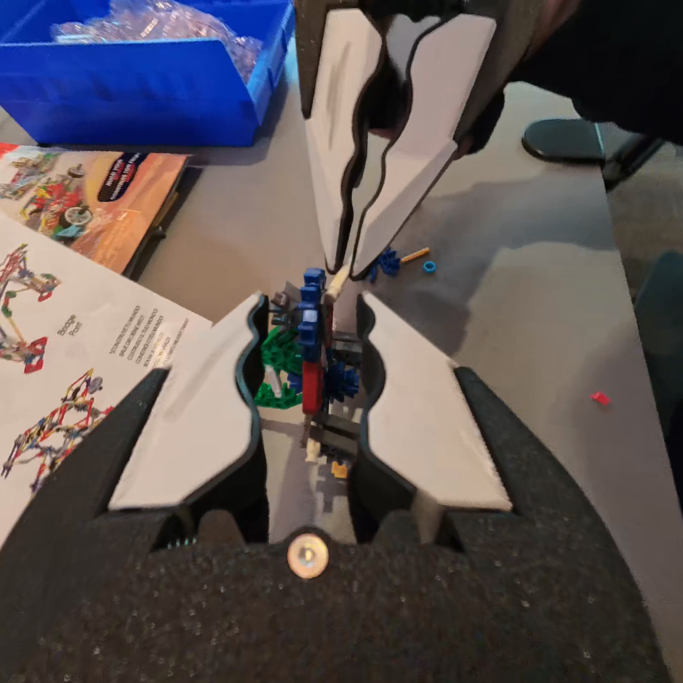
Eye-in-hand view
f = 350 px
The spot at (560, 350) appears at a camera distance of 10.2 inches.
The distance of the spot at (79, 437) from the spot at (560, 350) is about 11.3 inches.
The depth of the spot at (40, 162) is 13.7 inches.
